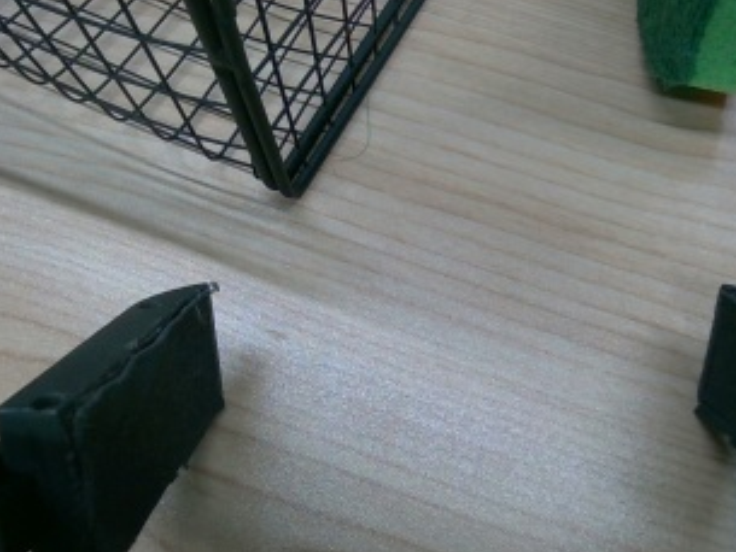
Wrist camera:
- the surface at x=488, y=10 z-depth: 0.144 m
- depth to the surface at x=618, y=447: 0.091 m
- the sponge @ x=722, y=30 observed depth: 0.104 m
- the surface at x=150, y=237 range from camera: 0.119 m
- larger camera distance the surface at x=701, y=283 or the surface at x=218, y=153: the surface at x=218, y=153
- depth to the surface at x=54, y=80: 0.138 m
